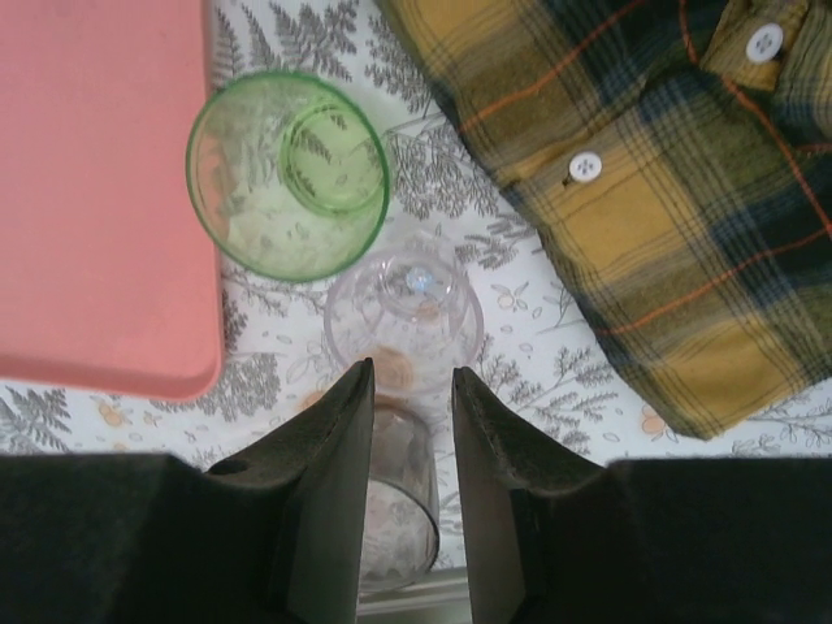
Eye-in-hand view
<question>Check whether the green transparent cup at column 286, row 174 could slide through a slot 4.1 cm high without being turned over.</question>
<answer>No.</answer>
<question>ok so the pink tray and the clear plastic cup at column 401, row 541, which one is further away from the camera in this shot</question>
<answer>The pink tray.</answer>
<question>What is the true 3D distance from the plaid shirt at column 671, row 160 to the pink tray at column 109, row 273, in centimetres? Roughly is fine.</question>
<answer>Approximately 29 cm.</answer>
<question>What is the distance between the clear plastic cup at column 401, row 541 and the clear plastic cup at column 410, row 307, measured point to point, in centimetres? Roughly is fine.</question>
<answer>Approximately 11 cm.</answer>
